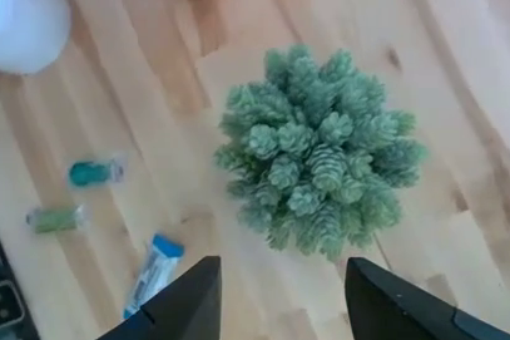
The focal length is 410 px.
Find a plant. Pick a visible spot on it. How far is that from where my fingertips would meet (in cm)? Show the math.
Where the fingertips would meet: pixel (295, 280), depth ≈ 10.9 cm
Plant: pixel (321, 152), depth ≈ 25.6 cm
Ahead = object depth − fingertip depth = 25.6 − 10.9 = 14.7 cm
Right of the fingertips ≈ 3.0 cm
Down from the fingertips ≈ -5.5 cm
Total distance = √(ahead² + right² + down²) = √(14.7² + 3.0² + (-5.5)²) = 16.0 cm
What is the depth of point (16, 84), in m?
0.434
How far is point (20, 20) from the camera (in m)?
0.345
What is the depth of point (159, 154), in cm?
41.0
